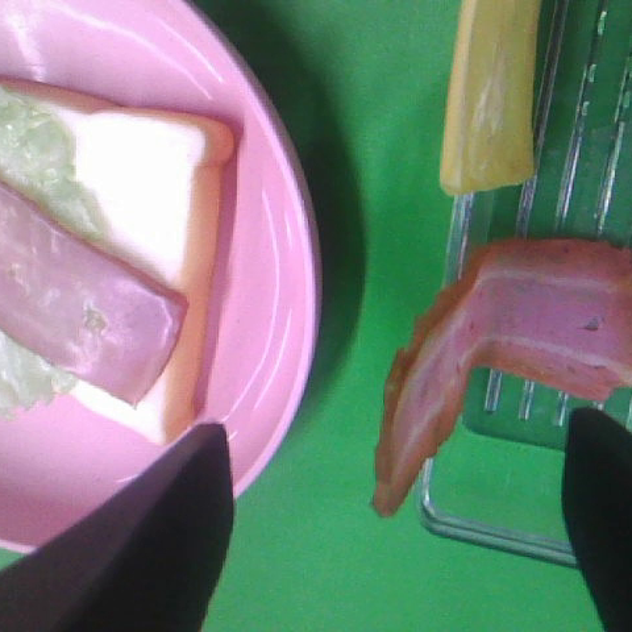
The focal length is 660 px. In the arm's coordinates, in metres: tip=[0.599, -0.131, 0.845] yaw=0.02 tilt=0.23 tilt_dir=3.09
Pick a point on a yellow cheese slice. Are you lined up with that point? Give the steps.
Yellow cheese slice: at (493, 92)
Going straight down, the gripper lands at: (406, 413)
Gap right in the picture ≈ 0.011 m
Gap up in the picture ≈ 0.062 m
Picture right, in the arm's axes = (cos(yaw), sin(yaw)) = (cos(0.02), sin(0.02)) = (1.000, 0.020)
Picture up, in the arm's axes = (-sin(yaw), cos(yaw)) = (-0.020, 1.000)
Move = gap right × picture right + gap up × picture up = 0.011 × (1.000, 0.020) + 0.062 × (-0.020, 1.000) = (0.010, 0.062) m
New position = tip + move = (0.599, -0.131) + (0.010, 0.062) = (0.609, -0.069) m
Distance to move = √(0.010² + 0.062²) = 0.063 m
Lined up (within 0.02 m)? 0.063 ≥ 0.02, so no
